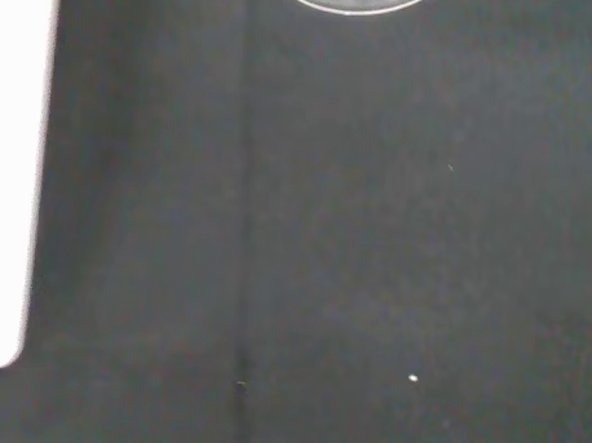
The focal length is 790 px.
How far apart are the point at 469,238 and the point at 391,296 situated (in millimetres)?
32

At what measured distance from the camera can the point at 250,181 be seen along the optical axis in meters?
0.25

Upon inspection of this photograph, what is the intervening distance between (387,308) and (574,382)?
0.196 ft

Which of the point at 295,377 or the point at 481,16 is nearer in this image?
the point at 295,377

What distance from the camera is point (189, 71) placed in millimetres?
263

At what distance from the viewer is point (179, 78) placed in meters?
0.26

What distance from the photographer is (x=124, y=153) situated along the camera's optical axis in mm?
254

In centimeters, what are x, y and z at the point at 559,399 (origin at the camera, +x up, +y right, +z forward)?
(-5.3, 7.8, 23.8)

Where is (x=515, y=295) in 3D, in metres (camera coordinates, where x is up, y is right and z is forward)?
(-0.023, 0.068, 0.246)

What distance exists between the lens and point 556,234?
251 millimetres

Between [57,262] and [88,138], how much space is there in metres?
0.04

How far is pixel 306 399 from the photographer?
0.774 feet

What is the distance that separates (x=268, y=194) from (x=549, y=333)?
9.7 centimetres

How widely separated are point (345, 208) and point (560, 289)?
0.233 feet

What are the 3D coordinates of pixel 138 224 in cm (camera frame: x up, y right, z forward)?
(-0.1, -4.9, 24.8)

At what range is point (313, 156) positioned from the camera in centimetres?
25.6

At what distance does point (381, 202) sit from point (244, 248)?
4.6 centimetres

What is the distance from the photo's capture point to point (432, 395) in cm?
23.7

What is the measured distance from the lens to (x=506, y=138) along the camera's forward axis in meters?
0.26
